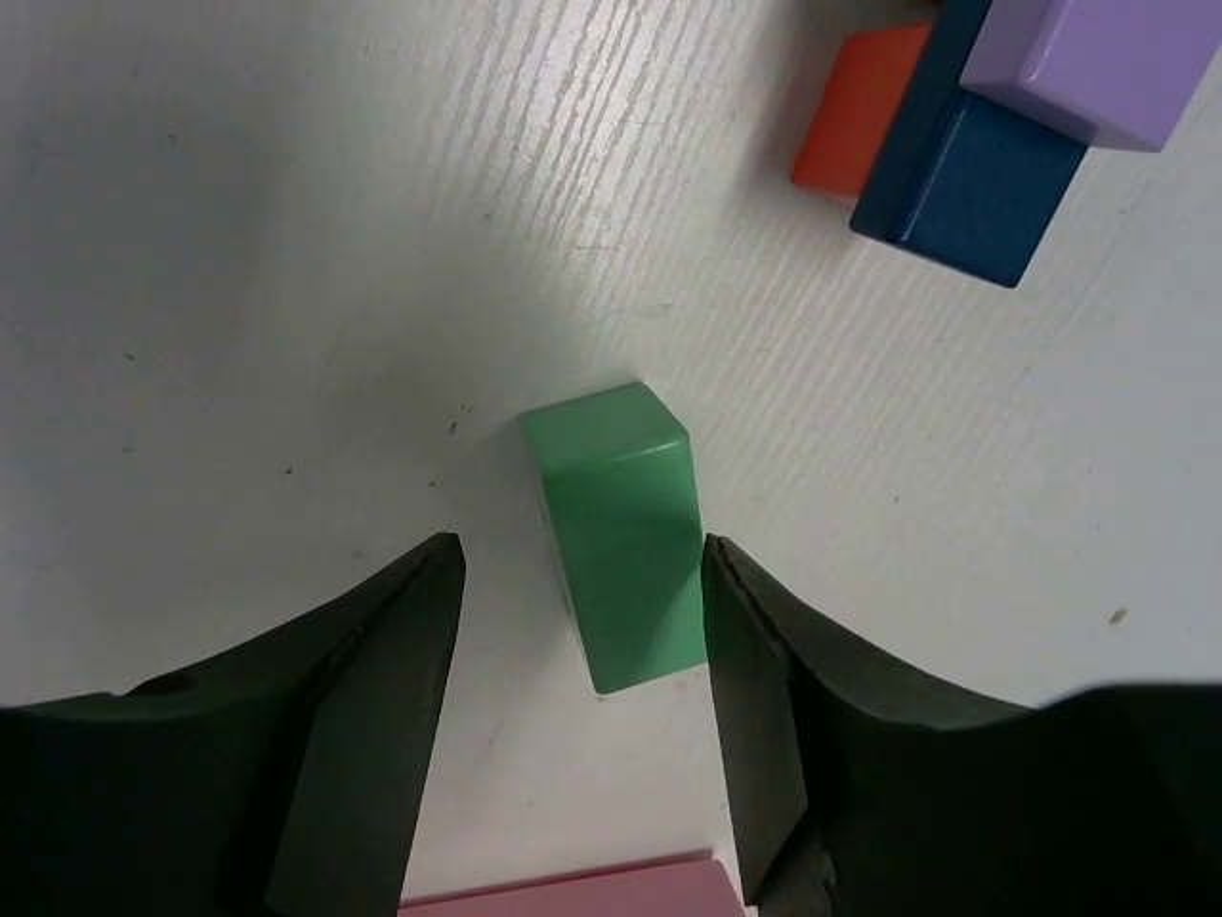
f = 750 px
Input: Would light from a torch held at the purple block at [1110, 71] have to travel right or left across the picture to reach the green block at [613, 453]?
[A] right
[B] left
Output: B
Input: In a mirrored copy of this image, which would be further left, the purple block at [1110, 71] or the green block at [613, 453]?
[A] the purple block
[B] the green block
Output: A
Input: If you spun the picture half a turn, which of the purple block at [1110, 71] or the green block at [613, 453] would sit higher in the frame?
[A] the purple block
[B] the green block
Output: B
